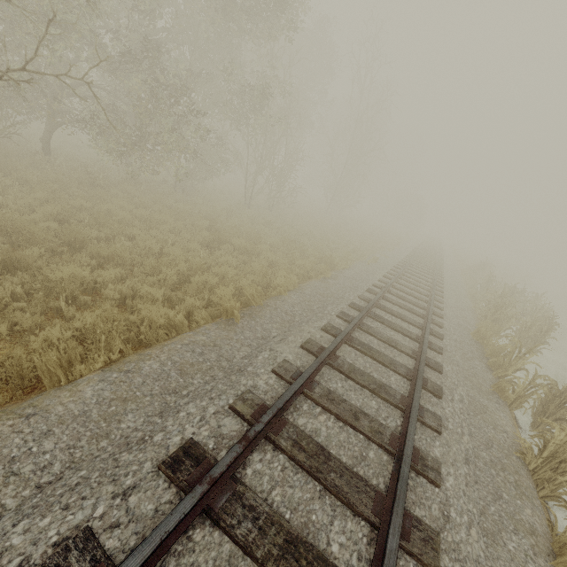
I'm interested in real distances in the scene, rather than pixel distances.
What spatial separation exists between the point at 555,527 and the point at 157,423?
18.0ft

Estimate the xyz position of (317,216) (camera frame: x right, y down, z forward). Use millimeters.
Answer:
(3122, -6123, 25953)

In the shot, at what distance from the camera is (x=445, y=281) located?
612 inches

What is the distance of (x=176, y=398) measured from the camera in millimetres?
3527

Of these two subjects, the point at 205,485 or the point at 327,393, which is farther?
the point at 327,393

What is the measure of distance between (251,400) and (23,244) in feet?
19.3

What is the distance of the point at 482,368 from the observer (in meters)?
7.25

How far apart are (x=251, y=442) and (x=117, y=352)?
98.5 inches

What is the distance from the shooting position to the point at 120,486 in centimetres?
239

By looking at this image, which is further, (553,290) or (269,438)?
(553,290)

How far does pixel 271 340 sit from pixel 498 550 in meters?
3.83

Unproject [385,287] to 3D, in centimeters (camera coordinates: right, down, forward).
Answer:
(350, 14, 969)

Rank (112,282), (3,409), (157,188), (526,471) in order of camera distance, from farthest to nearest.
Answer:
1. (157,188)
2. (112,282)
3. (526,471)
4. (3,409)

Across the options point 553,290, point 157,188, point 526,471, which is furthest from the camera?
point 553,290

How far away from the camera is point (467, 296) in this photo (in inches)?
613

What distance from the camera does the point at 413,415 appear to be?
405 cm

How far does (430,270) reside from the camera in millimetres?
17094

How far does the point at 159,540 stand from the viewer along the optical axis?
1979mm

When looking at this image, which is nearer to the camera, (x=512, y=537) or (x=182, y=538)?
(x=182, y=538)

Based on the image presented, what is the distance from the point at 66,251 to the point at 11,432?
5.08 m

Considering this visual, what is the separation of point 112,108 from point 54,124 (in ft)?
8.25

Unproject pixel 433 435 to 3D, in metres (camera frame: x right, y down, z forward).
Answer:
(2.21, 2.24, 4.18)
